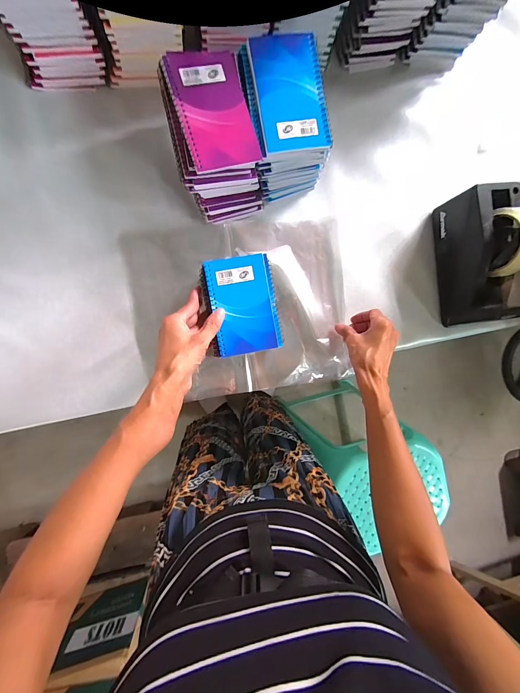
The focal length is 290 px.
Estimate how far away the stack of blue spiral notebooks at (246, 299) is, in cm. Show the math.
Endpoints: (229, 257), (246, 354)
Real span: about 14.0 cm
Span in the image = sqrt((246 - 229)^2 + (354 - 257)^2) = 98 px
Distance from the camera = focal length * real span / span in the image = 290 * 14.0 / 98 = 41.4 cm
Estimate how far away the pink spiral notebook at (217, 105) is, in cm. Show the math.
Endpoints: (194, 52), (227, 170)
Real span: about 14.3 cm
Span in the image = sqrt((227 - 194)^2 + (170 - 52)^2) = 123 px
Distance from the camera = focal length * real span / span in the image = 290 * 14.3 / 123 = 33.7 cm
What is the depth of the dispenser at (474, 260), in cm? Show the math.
Endpoints: (475, 185), (475, 323)
Real span: about 21.4 cm
Span in the image = 323 - 185 = 138 px
Distance from the camera = focal length * real span / span in the image = 290 * 21.4 / 138 = 45.0 cm
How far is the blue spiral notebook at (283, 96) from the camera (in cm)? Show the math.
Endpoints: (278, 34), (296, 153)
Real span: about 14.7 cm
Span in the image = sqrt((296 - 278)^2 + (153 - 34)^2) = 120 px
Distance from the camera = focal length * real span / span in the image = 290 * 14.7 / 120 = 35.5 cm
